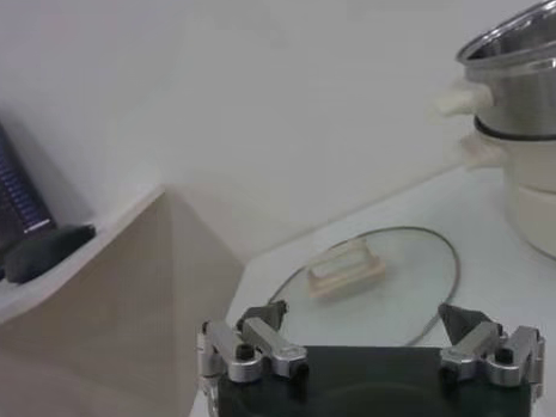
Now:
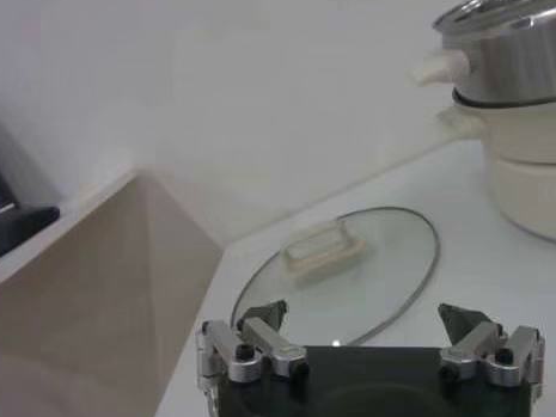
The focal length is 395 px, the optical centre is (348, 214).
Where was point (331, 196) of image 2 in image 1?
[351, 213]
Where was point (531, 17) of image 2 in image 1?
[553, 59]
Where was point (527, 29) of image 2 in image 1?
[550, 70]
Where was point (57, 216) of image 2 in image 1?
[93, 234]
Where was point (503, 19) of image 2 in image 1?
[527, 60]
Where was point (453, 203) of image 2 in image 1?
[473, 224]
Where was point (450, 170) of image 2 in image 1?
[469, 190]
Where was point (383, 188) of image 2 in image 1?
[402, 206]
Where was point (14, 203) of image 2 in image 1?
[50, 220]
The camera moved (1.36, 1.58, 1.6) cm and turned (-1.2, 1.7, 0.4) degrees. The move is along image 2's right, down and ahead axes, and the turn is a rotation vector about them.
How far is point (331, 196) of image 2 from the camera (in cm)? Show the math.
In image 1: (351, 213)
Lens distortion: small
Without the rotation = (351, 213) rotated by (1.2, -1.7, -0.4) degrees = (339, 205)
Parallax in y = 205 − 196 = 9 px, too small to triangulate
Depth by eye ≈ 71.6 cm
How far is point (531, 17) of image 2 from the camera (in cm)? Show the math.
In image 1: (553, 59)
Lens distortion: small
Without the rotation = (553, 59) rotated by (1.2, -1.7, -0.4) degrees = (539, 50)
Parallax in y = 50 − 17 = 33 px
Pixels from centre = 50 − 214 = -164 px
Depth = (focal length × move down − pixels from centre × move ahead) / parallax = (395 × 1.58 − (-164) × 1.6) / 33 = (624.1 − (-262.4)) / 33 = 886.5 / 33 = 26.9 cm
